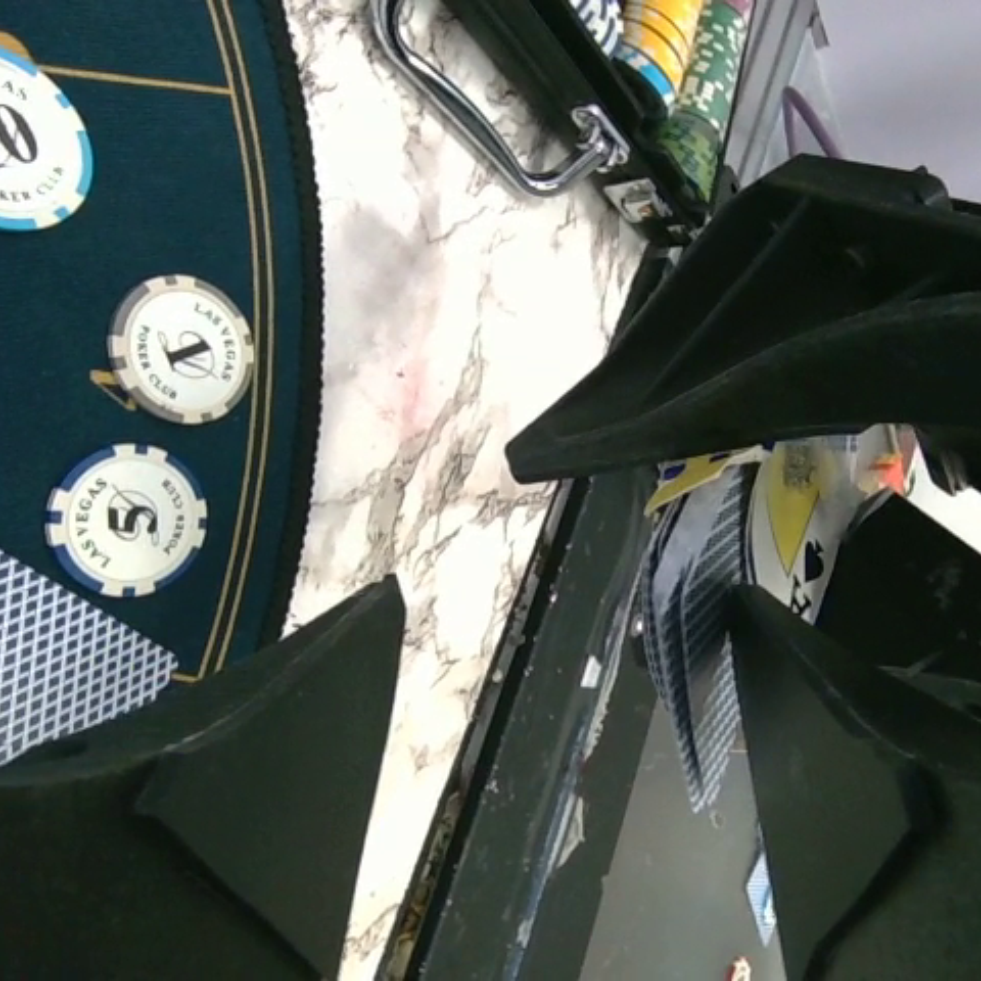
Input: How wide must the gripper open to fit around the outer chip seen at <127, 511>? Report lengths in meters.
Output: roughly 0.039 metres
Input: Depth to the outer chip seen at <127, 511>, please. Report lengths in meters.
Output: roughly 0.209 metres
